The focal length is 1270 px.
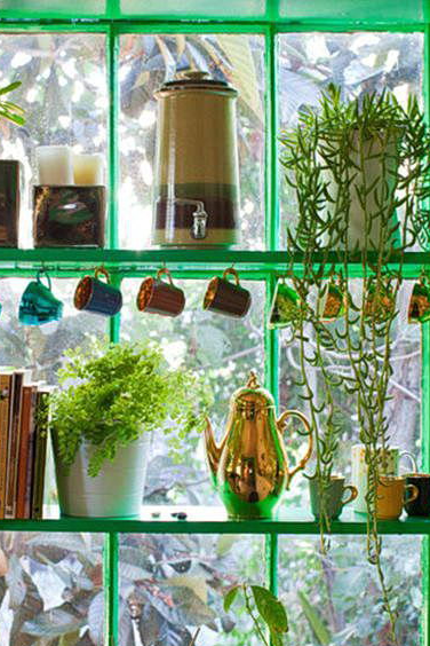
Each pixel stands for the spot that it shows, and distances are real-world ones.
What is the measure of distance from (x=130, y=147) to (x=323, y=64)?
370mm

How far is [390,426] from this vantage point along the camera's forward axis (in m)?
2.24

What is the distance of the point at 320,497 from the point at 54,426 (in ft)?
1.43

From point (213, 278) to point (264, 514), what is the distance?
0.40 meters

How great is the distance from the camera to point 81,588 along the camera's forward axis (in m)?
2.23

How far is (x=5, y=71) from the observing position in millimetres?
2234

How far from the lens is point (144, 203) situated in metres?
2.24

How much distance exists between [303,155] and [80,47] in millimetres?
506

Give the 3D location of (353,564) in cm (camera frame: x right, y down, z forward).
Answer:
(24, 42, 225)

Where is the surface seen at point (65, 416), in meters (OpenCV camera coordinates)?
(-0.24, 0.15, 2.01)

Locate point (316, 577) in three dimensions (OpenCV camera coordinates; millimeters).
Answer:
(178, 449, 2249)

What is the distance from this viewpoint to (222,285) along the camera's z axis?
210cm

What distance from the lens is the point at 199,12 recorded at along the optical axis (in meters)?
2.14

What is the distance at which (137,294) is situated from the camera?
216 cm

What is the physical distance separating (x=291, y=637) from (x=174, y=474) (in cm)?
35

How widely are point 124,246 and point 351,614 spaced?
0.76 metres

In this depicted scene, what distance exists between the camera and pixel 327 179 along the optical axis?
2025 mm

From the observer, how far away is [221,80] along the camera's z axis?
6.92 ft
